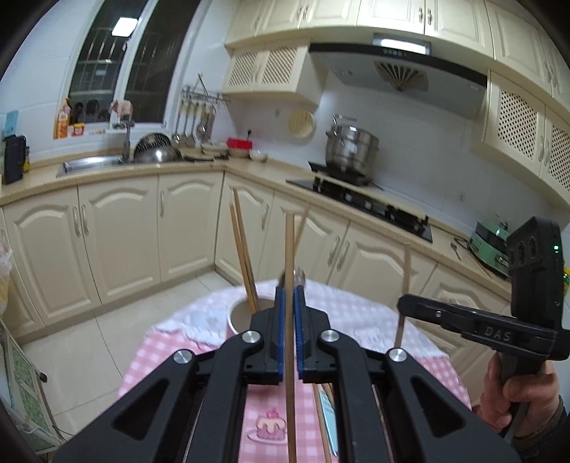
range the steel pot @ (351, 146) to the white holder cup @ (239, 313)	39.4 inches.
farther one between the wooden chopstick @ (290, 256) and the white holder cup @ (239, 313)	The white holder cup.
the steel pot @ (351, 146) depth estimate	39.1 inches.
camera depth of point (400, 105)	42.1 inches.
est. distance the wooden chopstick @ (290, 256) to point (413, 93)	56.0 inches.
estimated 3D distance, point (400, 105) to point (148, 88)	68.8 inches.
line length point (148, 311) to point (376, 220)	50.5 inches.
